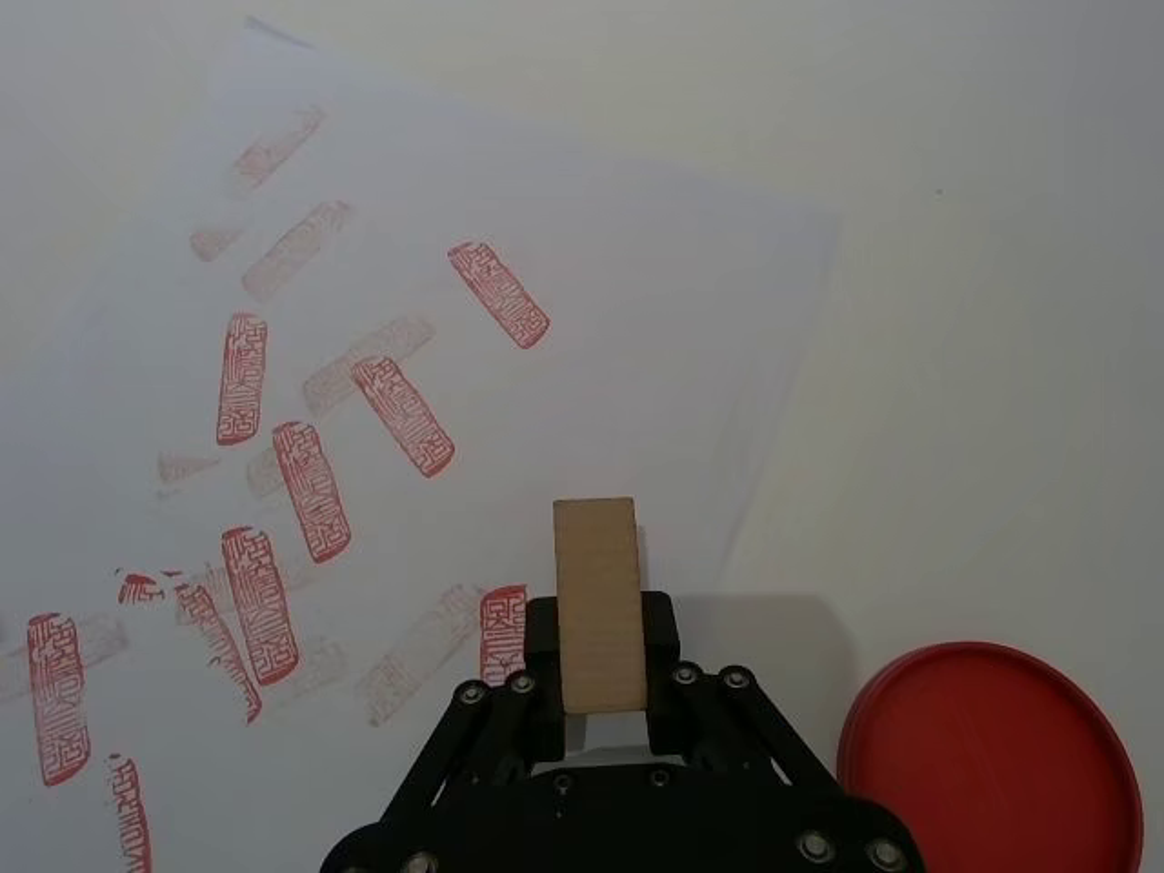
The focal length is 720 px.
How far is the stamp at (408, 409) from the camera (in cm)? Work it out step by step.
Real span: about 1.2 cm
Endpoints: (386, 425), (422, 400)
Span in the image = sqrt((422 - 386)^2 + (425 - 400)^2) = 44 px
Distance from the camera = focal length * real span / span in the image = 720 * 1.2 / 44 = 19.6 cm
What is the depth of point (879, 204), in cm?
21.2
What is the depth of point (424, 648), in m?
0.179
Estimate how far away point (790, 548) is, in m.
0.185
